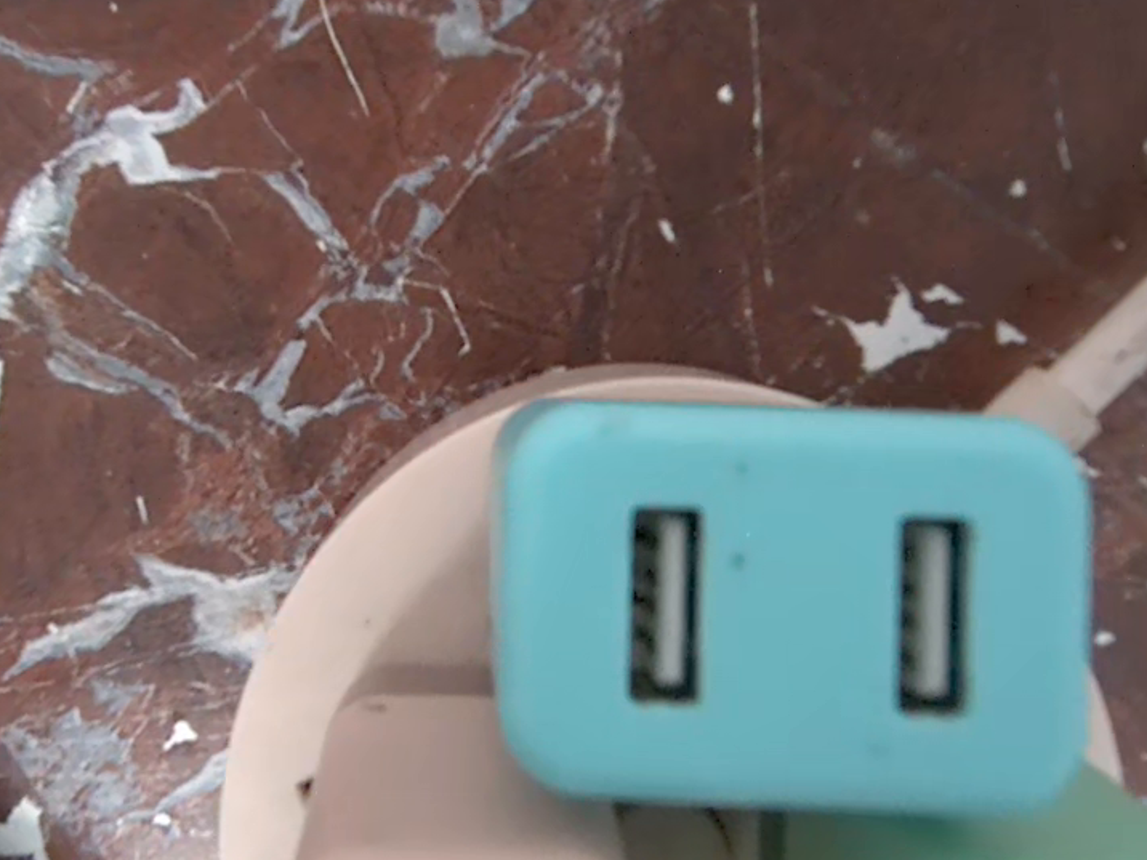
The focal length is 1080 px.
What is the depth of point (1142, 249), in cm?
14.4
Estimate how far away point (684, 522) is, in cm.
7.7
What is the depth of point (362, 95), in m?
0.148
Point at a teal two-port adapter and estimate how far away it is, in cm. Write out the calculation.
Pixel: (787, 590)
Edges: (492, 597), (1087, 619)
Size in pixels = √((1087 − 492)² + (619 − 597)²) = 595 px
True size ≈ 4.1 cm
Distance = focal length × true size ÷ size in pixels = 1080 × 4.1 ÷ 595 = 7.4 cm
